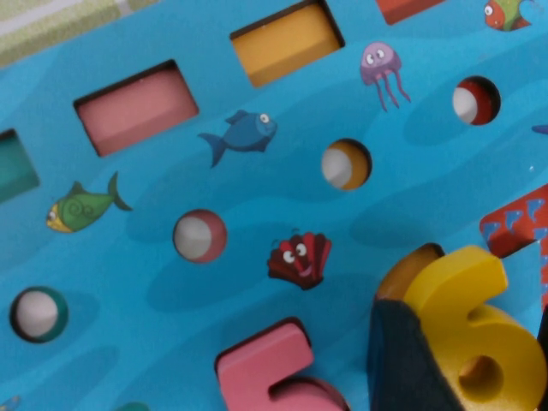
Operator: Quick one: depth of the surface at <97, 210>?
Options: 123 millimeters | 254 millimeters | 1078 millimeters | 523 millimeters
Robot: 123 millimeters
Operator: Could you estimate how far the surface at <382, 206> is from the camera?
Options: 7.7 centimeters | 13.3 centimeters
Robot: 13.3 centimeters
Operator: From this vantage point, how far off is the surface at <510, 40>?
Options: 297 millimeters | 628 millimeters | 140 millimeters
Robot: 140 millimeters
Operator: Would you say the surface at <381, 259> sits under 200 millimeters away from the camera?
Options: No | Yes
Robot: Yes
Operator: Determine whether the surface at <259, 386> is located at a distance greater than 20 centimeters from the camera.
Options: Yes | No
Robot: No
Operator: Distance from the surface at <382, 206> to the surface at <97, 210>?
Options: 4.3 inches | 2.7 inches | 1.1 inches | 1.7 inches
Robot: 2.7 inches
